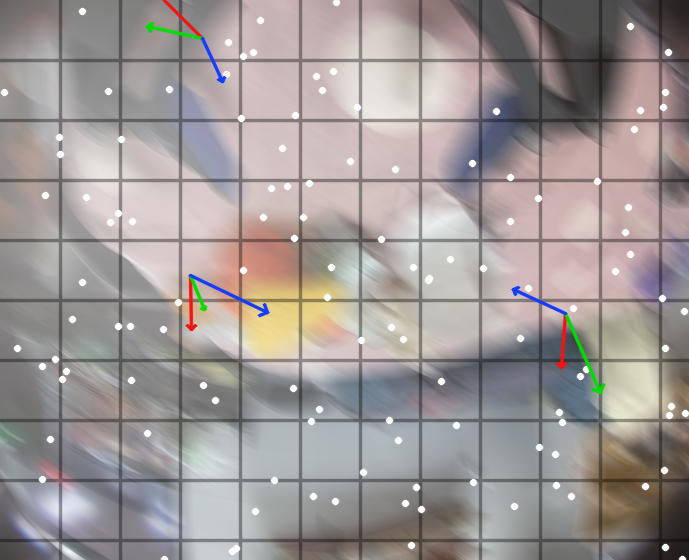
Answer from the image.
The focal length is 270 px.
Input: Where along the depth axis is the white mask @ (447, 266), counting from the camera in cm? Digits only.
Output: 20.3
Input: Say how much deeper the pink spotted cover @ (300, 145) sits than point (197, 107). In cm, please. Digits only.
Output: 8.2
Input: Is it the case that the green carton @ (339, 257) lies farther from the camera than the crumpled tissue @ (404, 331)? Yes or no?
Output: no
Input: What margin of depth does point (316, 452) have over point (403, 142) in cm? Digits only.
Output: 95.3
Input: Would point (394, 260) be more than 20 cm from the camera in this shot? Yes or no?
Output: yes
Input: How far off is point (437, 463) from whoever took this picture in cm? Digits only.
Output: 127.4
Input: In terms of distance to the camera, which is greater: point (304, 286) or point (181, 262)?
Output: point (181, 262)
